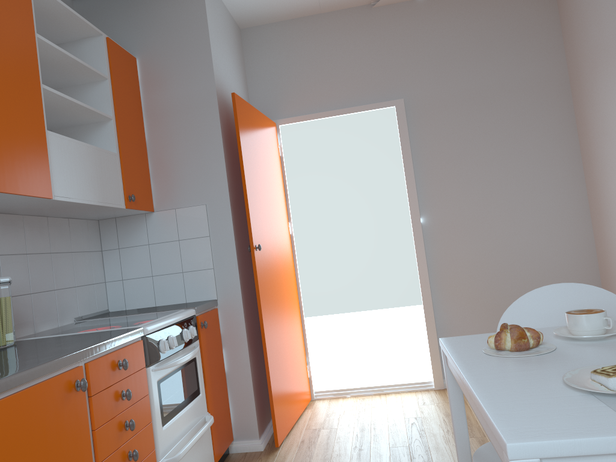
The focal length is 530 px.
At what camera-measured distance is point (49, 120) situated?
2647 mm

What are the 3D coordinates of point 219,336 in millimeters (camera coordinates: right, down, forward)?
(-407, 629, 3006)

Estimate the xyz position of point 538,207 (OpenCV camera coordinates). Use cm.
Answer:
(169, -12, 366)

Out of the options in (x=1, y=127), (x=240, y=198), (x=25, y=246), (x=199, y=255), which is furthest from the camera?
(x=240, y=198)

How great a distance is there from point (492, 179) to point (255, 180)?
169 centimetres

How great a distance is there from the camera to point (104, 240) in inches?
125

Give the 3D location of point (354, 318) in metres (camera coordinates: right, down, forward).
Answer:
(1.82, 2.71, 15.46)

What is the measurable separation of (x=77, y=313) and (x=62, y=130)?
969 mm

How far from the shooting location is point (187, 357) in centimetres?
235

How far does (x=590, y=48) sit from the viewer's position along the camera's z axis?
3266 millimetres

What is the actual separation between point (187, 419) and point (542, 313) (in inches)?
61.3

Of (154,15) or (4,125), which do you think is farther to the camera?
(154,15)

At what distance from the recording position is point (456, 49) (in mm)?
3774

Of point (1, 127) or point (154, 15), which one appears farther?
point (154, 15)

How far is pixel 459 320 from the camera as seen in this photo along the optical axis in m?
3.72

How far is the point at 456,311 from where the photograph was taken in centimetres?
372

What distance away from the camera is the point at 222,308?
305cm

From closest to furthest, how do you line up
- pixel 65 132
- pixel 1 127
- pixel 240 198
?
pixel 1 127
pixel 65 132
pixel 240 198

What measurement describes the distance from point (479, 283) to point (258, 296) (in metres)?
1.65

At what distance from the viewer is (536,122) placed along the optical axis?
3676mm

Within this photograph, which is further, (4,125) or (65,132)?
(65,132)

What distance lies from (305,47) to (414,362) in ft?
22.0

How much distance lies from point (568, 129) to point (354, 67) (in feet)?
5.06
